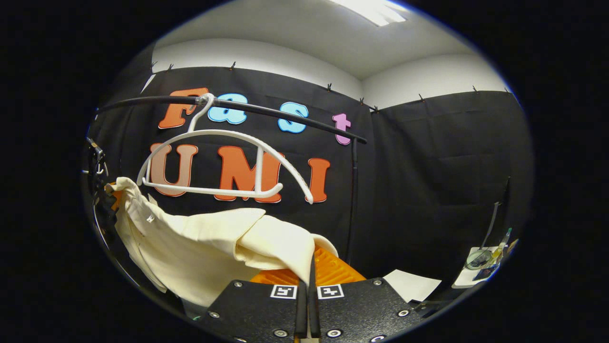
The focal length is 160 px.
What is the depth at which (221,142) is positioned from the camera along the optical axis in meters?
0.739

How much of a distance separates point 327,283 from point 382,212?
1.311 meters

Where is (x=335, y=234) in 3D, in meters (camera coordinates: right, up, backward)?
(0.229, -0.515, -1.068)

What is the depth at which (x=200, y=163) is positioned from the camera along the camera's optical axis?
2.265ft

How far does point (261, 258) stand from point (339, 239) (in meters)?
1.148

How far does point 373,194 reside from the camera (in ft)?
4.126

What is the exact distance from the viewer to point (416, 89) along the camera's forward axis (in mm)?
1137

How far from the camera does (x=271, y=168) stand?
883mm

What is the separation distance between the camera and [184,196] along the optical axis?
61.6 centimetres

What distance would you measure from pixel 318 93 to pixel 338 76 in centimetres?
128.6

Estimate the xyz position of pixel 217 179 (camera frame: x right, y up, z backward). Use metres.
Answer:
(-0.488, -0.029, -0.738)

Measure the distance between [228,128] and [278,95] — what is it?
0.422m

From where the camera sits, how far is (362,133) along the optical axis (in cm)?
121.9

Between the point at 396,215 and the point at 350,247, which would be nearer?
the point at 350,247

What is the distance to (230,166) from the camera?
2.549 ft

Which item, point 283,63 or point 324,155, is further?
point 283,63

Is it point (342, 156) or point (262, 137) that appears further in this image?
point (342, 156)
